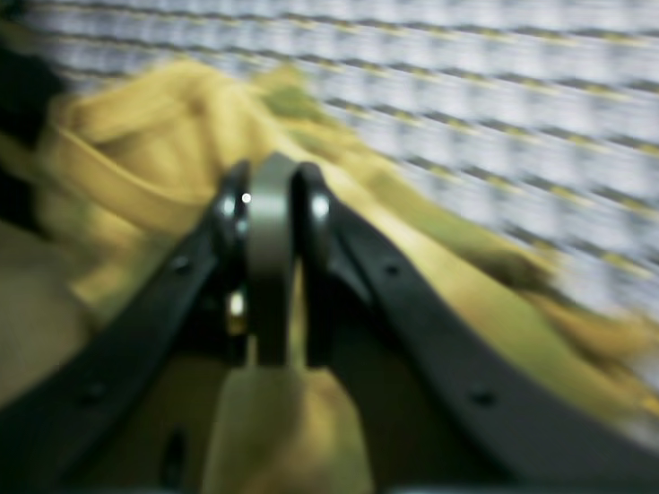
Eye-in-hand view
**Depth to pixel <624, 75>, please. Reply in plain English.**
Maybe 22.6 cm.

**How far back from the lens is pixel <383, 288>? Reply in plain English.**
Roughly 7.9 cm.

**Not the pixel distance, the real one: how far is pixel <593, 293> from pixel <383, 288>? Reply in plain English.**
Roughly 16.5 cm in a straight line.

